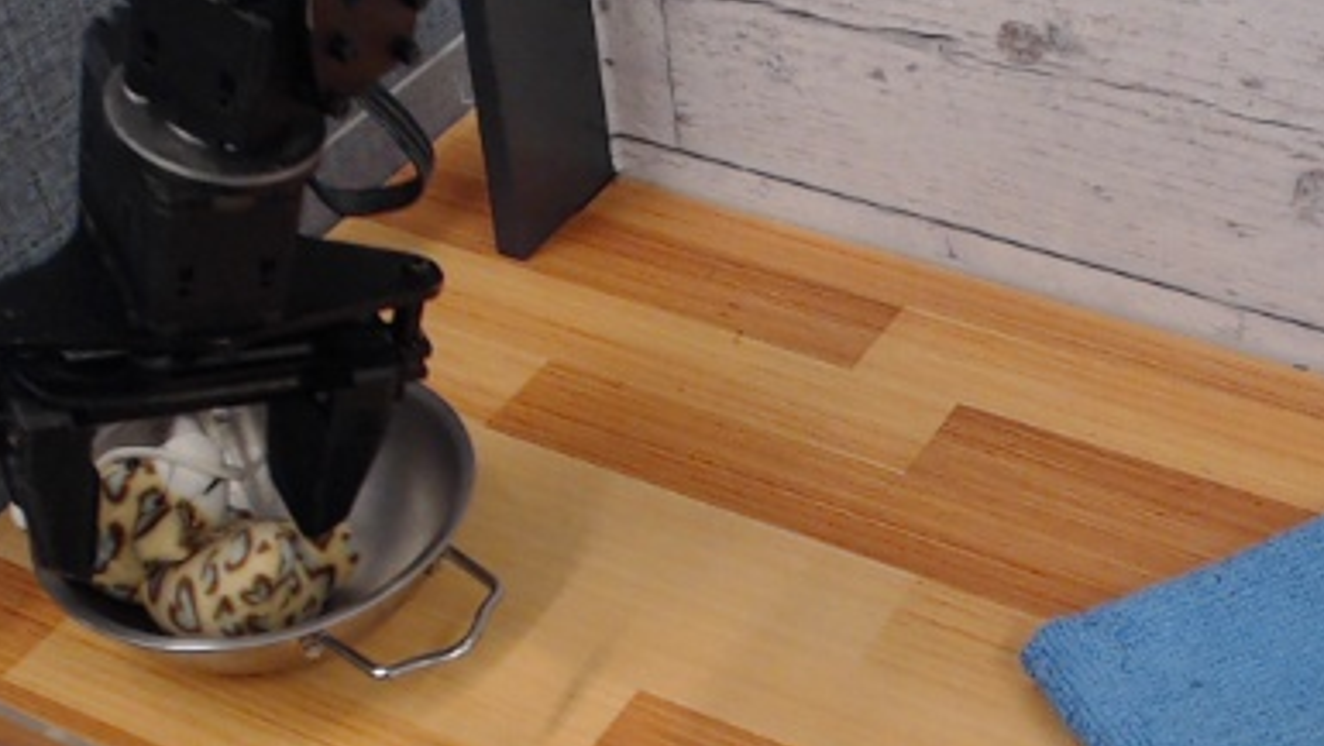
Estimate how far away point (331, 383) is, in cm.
44.7
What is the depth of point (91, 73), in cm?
40.7
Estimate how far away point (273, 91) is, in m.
0.38
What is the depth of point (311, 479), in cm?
47.0
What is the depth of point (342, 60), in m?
0.38
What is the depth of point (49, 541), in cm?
43.5
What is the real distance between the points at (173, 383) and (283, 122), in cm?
7.1
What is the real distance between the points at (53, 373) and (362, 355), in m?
0.06
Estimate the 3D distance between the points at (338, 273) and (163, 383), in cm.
4.3
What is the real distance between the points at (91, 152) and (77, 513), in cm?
7.4
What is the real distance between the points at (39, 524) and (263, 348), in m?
0.06
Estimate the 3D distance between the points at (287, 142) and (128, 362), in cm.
6.8
